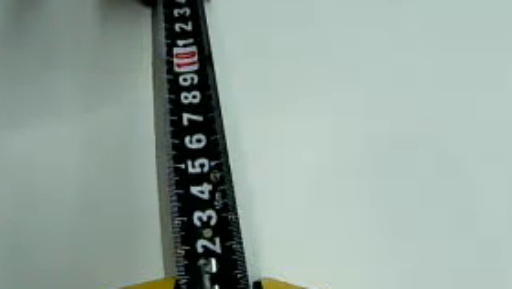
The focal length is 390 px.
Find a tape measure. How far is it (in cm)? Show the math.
Pixel: (200, 203)
Edge pixels: (158, 153), (225, 142)
Span in the image = √((225 - 158)² + (153 - 142)²) = 68 px
True span ≈ 2.4 cm
Distance from the camera = focal length × true span / span in the image = 390 × 2.4 / 68 = 13.8 cm
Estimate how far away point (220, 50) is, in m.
0.189
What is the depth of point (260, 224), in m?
0.143
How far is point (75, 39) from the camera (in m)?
0.194
